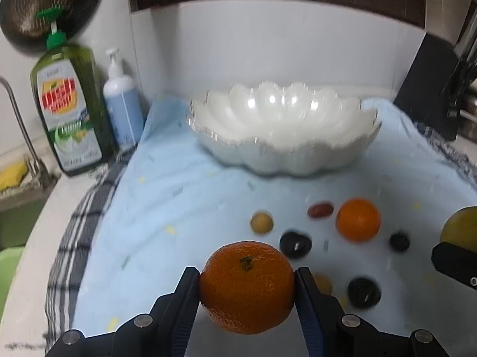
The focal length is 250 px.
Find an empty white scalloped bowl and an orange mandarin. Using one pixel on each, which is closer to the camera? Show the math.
Empty white scalloped bowl: at (332, 159), depth ≈ 27.3 cm
Orange mandarin: at (247, 285), depth ≈ 9.7 cm
Comparison: 9.7 < 27.3
Answer: orange mandarin
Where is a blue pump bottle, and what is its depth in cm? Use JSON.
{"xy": [121, 106], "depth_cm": 35.6}
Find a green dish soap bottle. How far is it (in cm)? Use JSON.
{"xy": [67, 110], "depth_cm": 29.3}
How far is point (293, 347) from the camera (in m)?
0.161
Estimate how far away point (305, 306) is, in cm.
9.1
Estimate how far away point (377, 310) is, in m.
0.174
